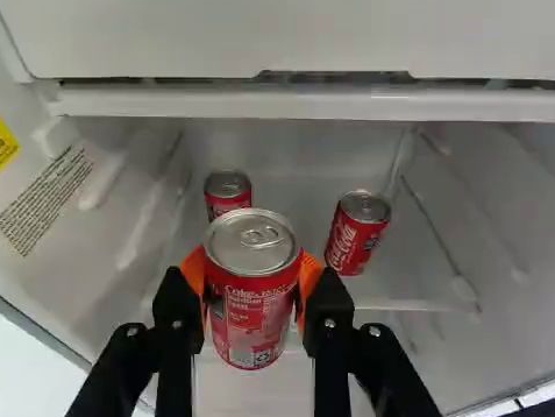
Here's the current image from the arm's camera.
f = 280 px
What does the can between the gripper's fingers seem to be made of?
It seems to be made of metal, most likely aluminum.
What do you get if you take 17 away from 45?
Taking 17 away from 45 leaves 28.
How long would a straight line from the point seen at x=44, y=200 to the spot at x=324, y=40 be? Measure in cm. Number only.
19.3
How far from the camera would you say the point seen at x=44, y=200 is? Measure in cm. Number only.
16.7
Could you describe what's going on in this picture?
A black gripper with orange pads is holding a red soda can in front of a white compartment that looks like the inside of a fridge. Two more red cans sit further back. Part of a printed label and a yellow sticker show on the left.
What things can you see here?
I can see three red soda cans, a black and orange gripper, a white fridge-like compartment, a printed label and a yellow sticker.
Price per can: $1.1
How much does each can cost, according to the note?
$1.1 per can
